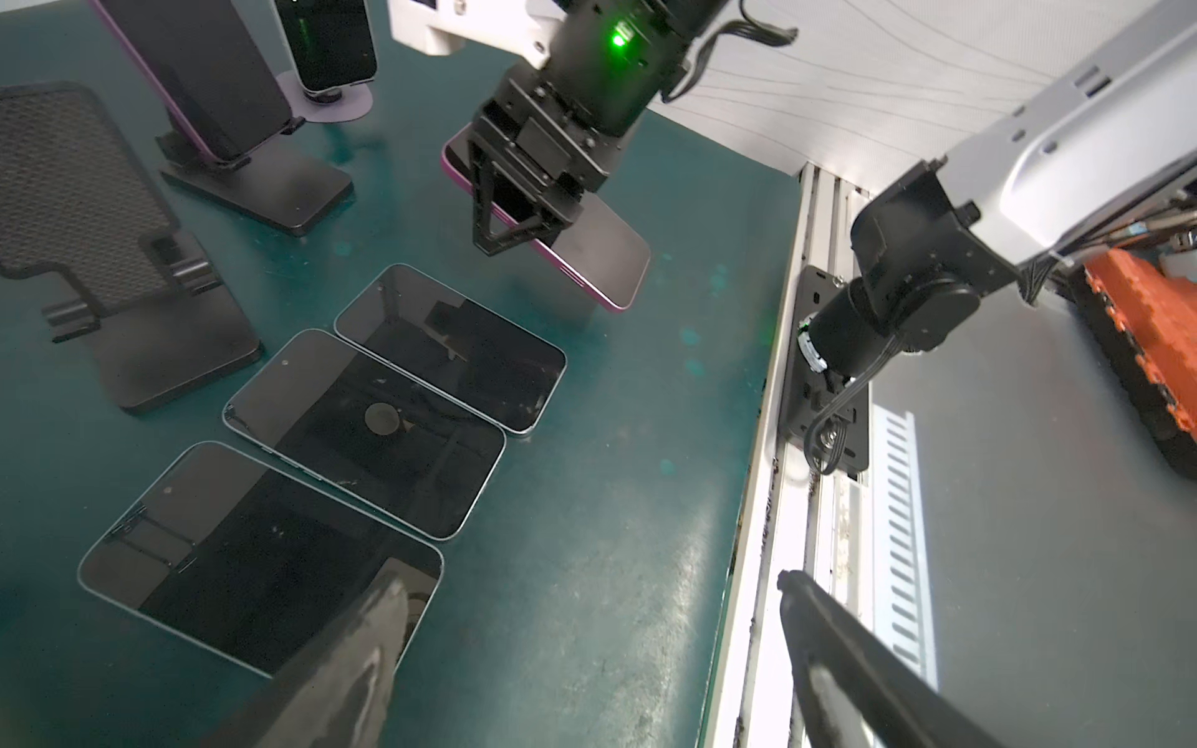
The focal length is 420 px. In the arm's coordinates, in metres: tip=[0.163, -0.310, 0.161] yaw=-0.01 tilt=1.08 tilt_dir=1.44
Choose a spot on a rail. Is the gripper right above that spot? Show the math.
Rail: at (836, 550)
Spot straight below the gripper: (519, 639)
Gap right in the image ≈ 0.208 m
Gap up in the image ≈ 0.048 m
Image right, in the arm's axes = (cos(yaw), sin(yaw)) = (cos(-0.01), sin(-0.01)) = (1.000, -0.010)
Image up, in the arm's axes = (-sin(yaw), cos(yaw)) = (0.010, 1.000)
Move = gap right × image right + gap up × image up = 0.208 × (1.000, -0.010) + 0.048 × (0.010, 1.000) = (0.208, 0.046) m
New position = tip + move = (0.163, -0.310) + (0.208, 0.046) = (0.371, -0.264) m
Distance to move = √(0.208² + 0.046²) = 0.213 m
Lined up (within 0.02 m)? 0.213 ≥ 0.02, so no
